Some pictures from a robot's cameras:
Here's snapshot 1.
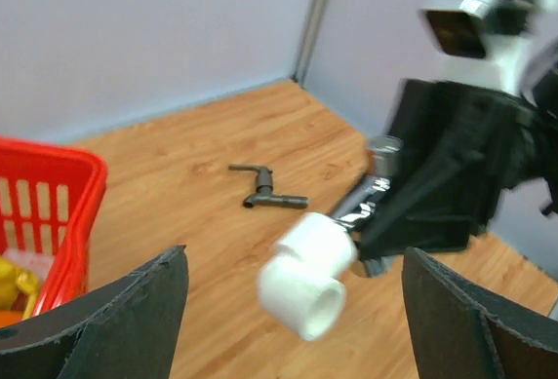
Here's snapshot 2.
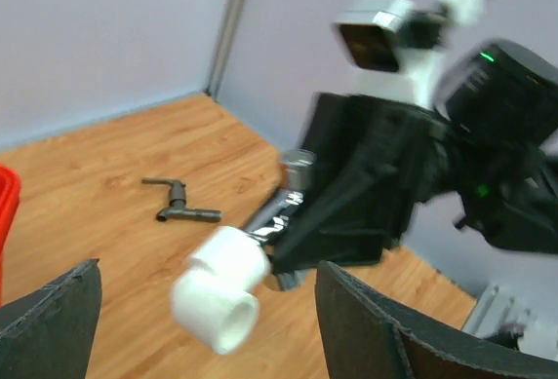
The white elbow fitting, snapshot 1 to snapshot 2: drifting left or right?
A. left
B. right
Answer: A.
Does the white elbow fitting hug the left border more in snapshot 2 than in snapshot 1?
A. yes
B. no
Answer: A.
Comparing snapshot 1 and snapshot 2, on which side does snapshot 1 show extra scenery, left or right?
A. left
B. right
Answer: A.
